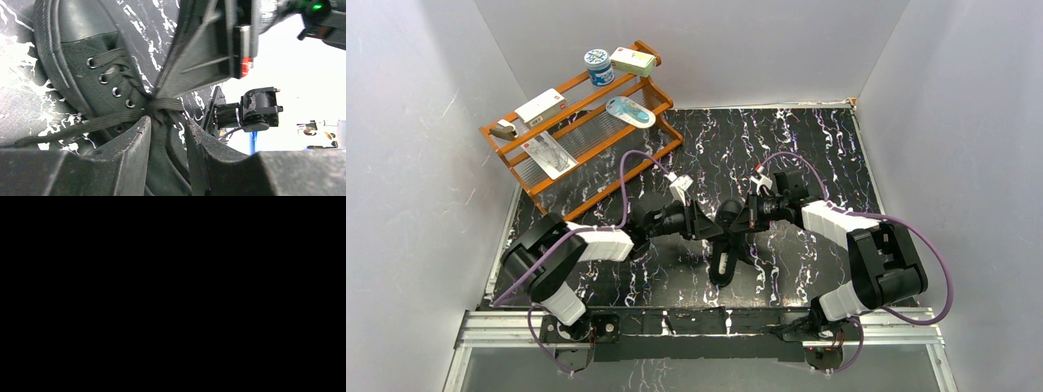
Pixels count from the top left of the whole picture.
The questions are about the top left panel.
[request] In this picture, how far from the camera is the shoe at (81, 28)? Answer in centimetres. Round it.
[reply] 14 centimeters
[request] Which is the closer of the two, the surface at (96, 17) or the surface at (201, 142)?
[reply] the surface at (201, 142)
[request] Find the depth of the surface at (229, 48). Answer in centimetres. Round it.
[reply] 16 centimeters
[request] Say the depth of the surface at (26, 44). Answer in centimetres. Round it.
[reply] 15 centimeters
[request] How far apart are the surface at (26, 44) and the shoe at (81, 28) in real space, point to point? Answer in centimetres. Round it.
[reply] 5 centimeters
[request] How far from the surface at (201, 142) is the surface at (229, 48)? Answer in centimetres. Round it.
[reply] 10 centimeters
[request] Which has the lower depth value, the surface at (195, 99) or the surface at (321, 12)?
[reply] the surface at (321, 12)
